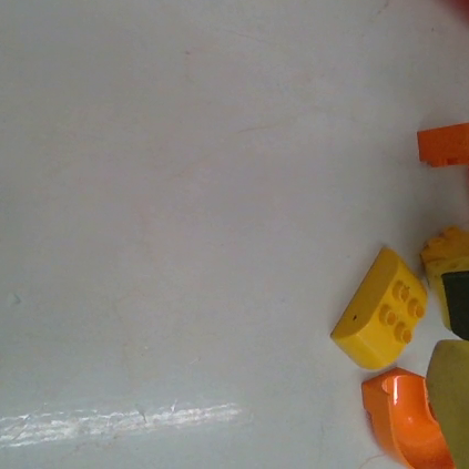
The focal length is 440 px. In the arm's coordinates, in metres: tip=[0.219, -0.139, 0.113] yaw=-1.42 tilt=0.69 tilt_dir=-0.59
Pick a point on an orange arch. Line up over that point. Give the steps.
Orange arch: at (407, 419)
Where the gripper would land: (93, 298)
Error right in the picture ≈ 0.173 m
Error up in the picture ≈ -0.084 m
Picture right, in the arm's axes = (cos(yaw), sin(yaw)) = (cos(-1.42), sin(-1.42)) = (0.150, -0.989)
Picture up, in the arm's axes = (-sin(yaw), cos(yaw)) = (0.989, 0.150)
Move = error right * picture right + error up * picture up = 0.173 * (0.150, -0.989) + (-0.084) * (0.989, 0.150) = (-0.057, -0.184) m
Target = tip + move = (0.219, -0.139) + (-0.057, -0.184) = (0.162, -0.323) m
Length of the move = sqrt((-0.057)^2 + (-0.184)^2) = 0.193 m
Already lined up (within 0.02 m)? 0.193 >= 0.02, so no
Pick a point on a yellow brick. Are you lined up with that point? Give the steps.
Yellow brick: at (381, 308)
Where the gripper would land: (93, 298)
Error right in the picture ≈ 0.146 m
Error up in the picture ≈ -0.017 m
Picture right, in the arm's axes = (cos(yaw), sin(yaw)) = (cos(-1.42), sin(-1.42)) = (0.150, -0.989)
Picture up, in the arm's axes = (-sin(yaw), cos(yaw)) = (0.989, 0.150)
Move = error right * picture right + error up * picture up = 0.146 * (0.150, -0.989) + (-0.017) * (0.989, 0.150) = (0.005, -0.147) m
Target = tip + move = (0.219, -0.139) + (0.005, -0.147) = (0.224, -0.286) m
Length of the move = sqrt(0.005^2 + (-0.147)^2) = 0.147 m
Lined up (within 0.02 m)? 0.147 >= 0.02, so no
